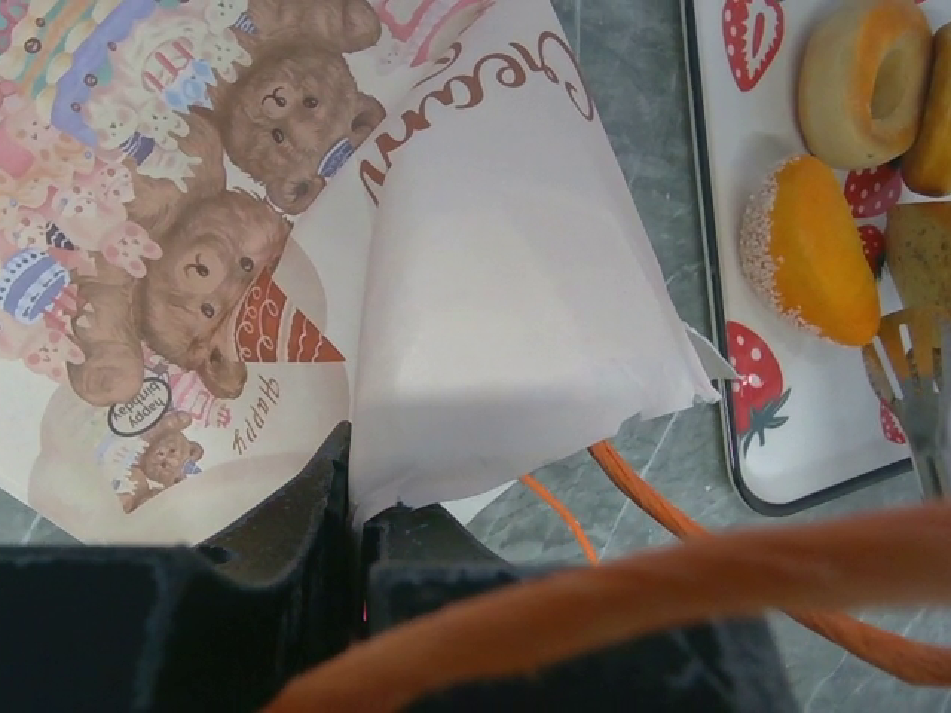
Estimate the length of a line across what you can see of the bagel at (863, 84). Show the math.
Real size ≈ 7.1 cm
Edge pixels: (797, 84), (926, 84)
Size in the image = 926 − 797 = 129 px
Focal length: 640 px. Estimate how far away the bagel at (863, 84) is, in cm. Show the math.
Distance = focal length × real size / size in the image = 640 × 7.1 / 129 = 35.2 cm
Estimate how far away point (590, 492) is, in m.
0.375
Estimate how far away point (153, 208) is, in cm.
27.9
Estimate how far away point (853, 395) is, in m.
0.426
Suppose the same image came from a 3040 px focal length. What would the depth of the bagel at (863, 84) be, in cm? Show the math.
Distance = focal length × real size / size in the image = 3040 × 7.1 / 129 = 167.3 cm
